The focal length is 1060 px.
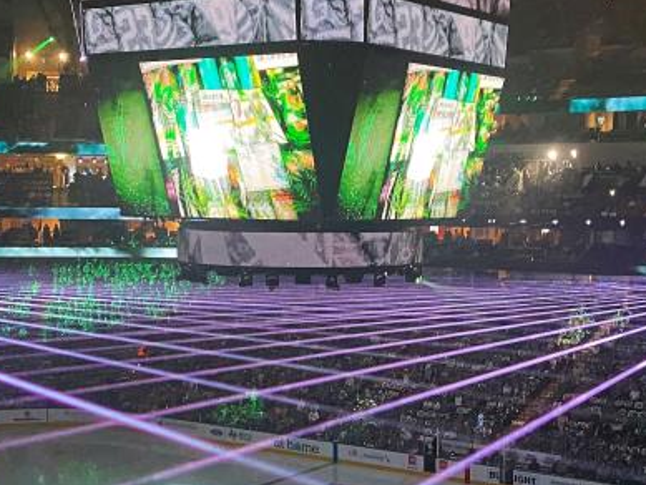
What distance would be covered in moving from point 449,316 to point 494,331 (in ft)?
6.97

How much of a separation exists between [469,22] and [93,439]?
58.5 ft

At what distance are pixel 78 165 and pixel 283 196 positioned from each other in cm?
3191

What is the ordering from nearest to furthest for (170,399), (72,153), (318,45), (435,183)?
(318,45) < (435,183) < (170,399) < (72,153)

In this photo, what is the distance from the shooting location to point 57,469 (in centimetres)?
2691

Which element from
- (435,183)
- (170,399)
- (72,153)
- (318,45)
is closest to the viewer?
(318,45)

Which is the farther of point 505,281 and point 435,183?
point 505,281

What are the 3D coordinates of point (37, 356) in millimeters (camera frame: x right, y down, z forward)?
(-9226, 3748, 34922)

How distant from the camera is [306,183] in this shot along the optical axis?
55.2 ft

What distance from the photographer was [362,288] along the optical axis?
35.2 meters

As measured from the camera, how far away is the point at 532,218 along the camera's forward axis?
3679 cm

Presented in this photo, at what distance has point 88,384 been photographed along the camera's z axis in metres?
33.4

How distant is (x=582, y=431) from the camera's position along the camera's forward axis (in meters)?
25.0

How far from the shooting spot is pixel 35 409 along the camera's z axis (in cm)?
3295

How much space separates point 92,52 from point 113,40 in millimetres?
730

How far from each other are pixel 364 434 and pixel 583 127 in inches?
724

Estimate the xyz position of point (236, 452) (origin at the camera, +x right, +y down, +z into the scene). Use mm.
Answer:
(-2345, 5728, 28596)

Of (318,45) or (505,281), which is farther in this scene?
(505,281)

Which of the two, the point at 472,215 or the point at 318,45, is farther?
the point at 472,215

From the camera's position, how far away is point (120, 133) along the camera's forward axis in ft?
61.9

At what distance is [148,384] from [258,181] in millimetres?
17575

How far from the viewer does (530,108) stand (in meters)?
38.5

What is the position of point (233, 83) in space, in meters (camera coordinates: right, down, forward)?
(-1.36, -2.41, 16.92)
